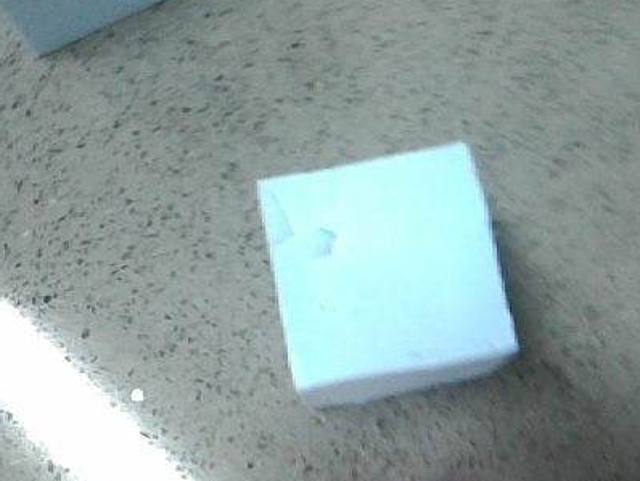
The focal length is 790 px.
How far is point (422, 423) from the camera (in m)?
0.266
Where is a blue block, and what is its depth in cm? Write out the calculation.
Pixel: (381, 245)
Edges: (279, 297), (495, 256)
Size in pixels = √((495 − 279)² + (297 − 256)²) = 220 px
Physical size ≈ 6.0 cm
Distance = focal length × physical size ÷ size in pixels = 790 × 6.0 ÷ 220 = 21.5 cm
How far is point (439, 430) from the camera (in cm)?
26.6
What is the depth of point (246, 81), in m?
0.285
